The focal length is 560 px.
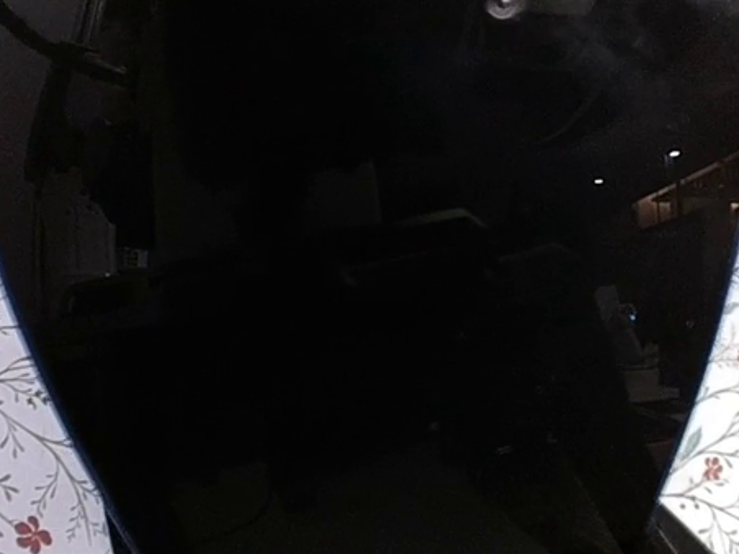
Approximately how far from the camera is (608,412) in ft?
0.20

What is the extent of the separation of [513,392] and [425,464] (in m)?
0.01

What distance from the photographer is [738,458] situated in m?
0.28

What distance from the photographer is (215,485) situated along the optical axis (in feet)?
0.22

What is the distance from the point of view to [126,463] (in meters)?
0.07

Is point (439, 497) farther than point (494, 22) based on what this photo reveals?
Yes

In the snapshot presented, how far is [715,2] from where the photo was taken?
39 millimetres

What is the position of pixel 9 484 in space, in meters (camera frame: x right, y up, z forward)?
(-0.176, -0.102, 0.222)

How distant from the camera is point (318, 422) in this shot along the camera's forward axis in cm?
6.3

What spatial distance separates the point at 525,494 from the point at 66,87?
0.233 feet

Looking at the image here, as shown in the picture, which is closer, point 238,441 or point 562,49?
point 562,49

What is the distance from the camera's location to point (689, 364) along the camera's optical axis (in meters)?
0.06

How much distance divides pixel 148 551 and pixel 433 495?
0.04m

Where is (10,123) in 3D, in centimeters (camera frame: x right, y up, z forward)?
(-3.7, 1.5, 4.7)

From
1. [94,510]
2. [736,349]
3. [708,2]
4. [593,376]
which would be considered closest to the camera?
[708,2]

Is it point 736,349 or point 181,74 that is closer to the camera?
point 181,74

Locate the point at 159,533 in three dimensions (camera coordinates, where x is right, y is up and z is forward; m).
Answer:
(-0.030, -0.036, 0.070)

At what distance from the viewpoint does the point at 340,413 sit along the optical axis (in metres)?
0.06

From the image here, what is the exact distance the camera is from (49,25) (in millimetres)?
43

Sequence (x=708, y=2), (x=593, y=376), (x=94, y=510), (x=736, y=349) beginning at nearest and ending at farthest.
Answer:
(x=708, y=2)
(x=593, y=376)
(x=94, y=510)
(x=736, y=349)

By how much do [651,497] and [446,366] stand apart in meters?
0.04

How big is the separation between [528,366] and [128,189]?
0.05 meters

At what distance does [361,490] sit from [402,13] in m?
0.06
